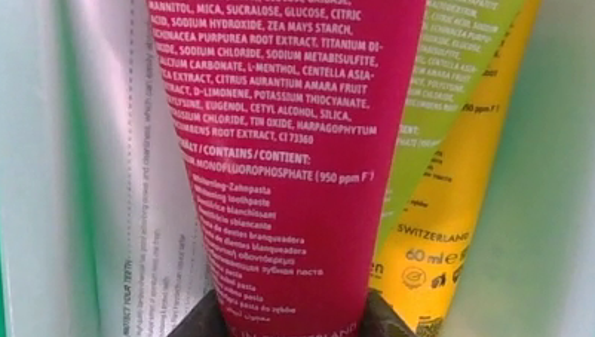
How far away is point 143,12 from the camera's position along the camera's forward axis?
0.354 feet

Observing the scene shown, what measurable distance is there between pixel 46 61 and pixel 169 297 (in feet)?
0.20

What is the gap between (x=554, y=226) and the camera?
13.5 cm

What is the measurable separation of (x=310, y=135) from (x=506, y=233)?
0.260 feet

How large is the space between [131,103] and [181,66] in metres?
0.03

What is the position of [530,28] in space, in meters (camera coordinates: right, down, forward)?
(0.051, -0.030, 0.141)

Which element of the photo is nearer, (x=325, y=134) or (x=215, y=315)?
(x=325, y=134)

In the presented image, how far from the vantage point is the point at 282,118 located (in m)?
0.09

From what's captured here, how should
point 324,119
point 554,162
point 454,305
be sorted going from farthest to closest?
point 454,305, point 554,162, point 324,119

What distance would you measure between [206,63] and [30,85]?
0.109ft

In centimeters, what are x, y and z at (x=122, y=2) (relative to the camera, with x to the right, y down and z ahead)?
(-2.8, -2.7, 10.6)

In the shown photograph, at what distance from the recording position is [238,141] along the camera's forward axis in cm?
9.3

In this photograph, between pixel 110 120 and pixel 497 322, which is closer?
pixel 110 120

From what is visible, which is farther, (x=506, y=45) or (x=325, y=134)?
(x=506, y=45)

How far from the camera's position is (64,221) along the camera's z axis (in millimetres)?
112

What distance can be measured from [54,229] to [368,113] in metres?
0.06

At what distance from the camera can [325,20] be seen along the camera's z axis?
8.4 cm

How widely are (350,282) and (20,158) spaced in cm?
5.9

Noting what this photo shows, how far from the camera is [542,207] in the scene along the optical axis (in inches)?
5.47

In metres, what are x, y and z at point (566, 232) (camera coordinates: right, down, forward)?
(0.056, 0.013, 0.132)

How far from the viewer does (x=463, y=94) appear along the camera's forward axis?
0.428 ft

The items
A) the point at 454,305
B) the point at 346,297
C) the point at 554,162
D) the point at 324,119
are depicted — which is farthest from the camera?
the point at 454,305

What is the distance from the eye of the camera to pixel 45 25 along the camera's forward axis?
0.332 ft
